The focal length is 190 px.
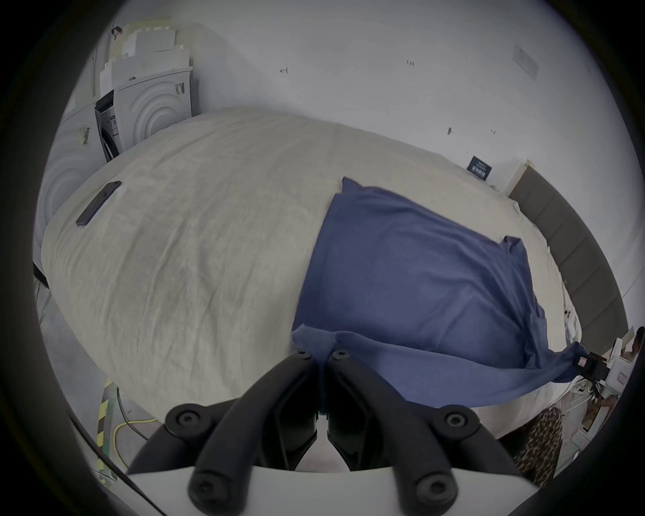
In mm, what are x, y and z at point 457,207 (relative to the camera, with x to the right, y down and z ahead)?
(391, -150, 455)

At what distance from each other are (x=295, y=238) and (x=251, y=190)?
0.143m

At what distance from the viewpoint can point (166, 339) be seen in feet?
0.496

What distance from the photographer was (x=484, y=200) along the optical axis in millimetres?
578

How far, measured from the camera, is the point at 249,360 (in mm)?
164

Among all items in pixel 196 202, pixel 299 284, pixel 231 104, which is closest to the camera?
pixel 299 284

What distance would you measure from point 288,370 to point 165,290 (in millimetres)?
211

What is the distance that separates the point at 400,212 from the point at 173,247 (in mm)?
402

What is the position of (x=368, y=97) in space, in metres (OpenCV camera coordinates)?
(0.240, -0.855, 0.752)

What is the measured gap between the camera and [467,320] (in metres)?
0.233

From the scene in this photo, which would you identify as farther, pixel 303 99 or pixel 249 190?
pixel 303 99

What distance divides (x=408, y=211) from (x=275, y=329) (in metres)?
0.335

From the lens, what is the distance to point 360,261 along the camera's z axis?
0.265 m

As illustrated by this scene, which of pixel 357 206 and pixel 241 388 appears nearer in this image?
pixel 241 388

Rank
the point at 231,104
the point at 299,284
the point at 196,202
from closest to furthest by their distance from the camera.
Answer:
the point at 299,284 < the point at 196,202 < the point at 231,104

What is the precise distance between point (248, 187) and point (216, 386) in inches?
12.59

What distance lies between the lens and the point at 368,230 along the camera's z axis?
0.303m

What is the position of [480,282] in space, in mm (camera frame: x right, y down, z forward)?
(302, 46, 283)

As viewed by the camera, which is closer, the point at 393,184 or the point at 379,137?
the point at 393,184

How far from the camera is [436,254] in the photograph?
0.309m

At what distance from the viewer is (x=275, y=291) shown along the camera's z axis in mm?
216

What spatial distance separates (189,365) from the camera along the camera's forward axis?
144 mm

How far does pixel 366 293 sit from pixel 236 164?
0.383m
